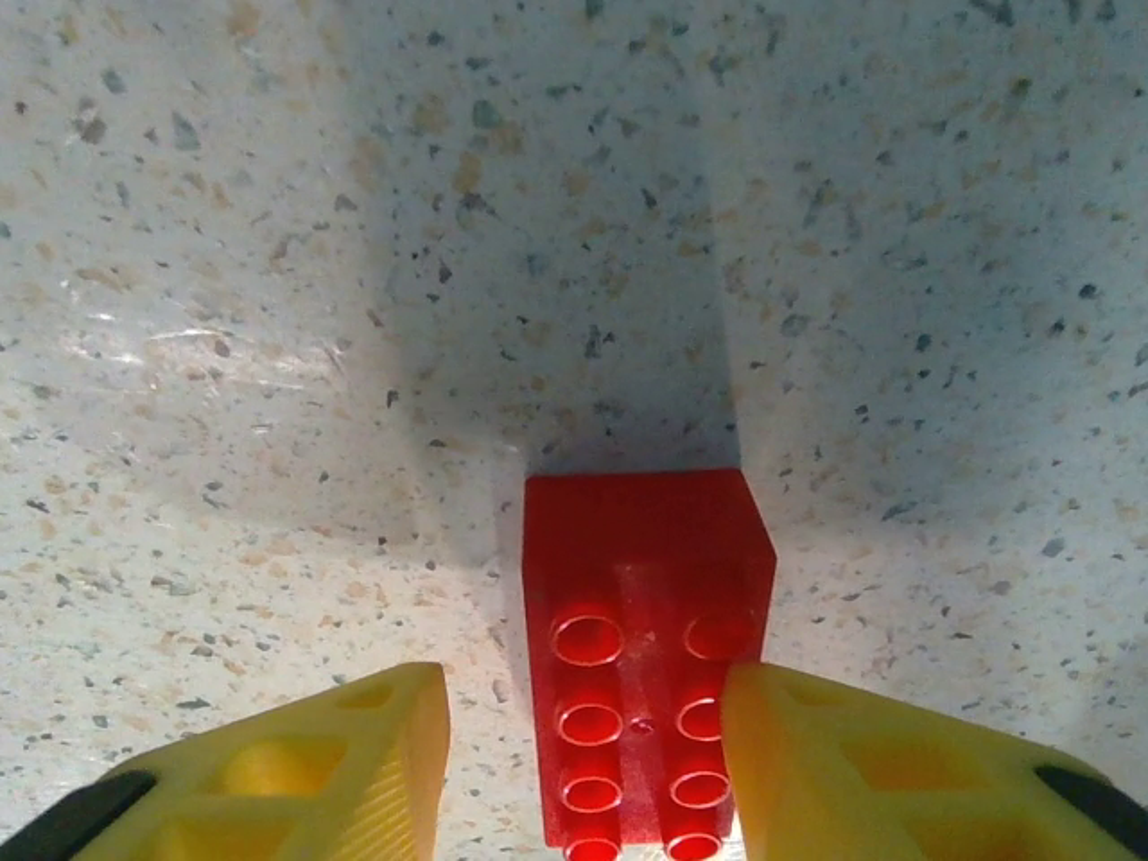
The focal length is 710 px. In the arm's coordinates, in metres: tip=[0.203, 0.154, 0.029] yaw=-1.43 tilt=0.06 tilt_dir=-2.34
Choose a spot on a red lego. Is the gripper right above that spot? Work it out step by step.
Red lego: pixel (648, 569)
Spot straight below the gripper: (587, 698)
Offset right in the picture ≈ 0.007 m
Offset up in the picture ≈ 0.021 m
Picture right, in the arm's axes = (cos(yaw), sin(yaw)) = (cos(-1.43), sin(-1.43)) = (0.140, -0.990)
Picture up, in the arm's axes = (-sin(yaw), cos(yaw)) = (0.990, 0.140)
Move = offset right · picture right + offset up · picture up = 0.007 · (0.140, -0.990) + 0.021 · (0.990, 0.140) = (0.022, -0.004) m
New position = tip + move = (0.203, 0.154) + (0.022, -0.004) = (0.225, 0.150) m
Length of the move = √(0.022² + (-0.004)²) = 0.022 m
Lined up (within 0.02 m)? 0.022 ≥ 0.02, so no
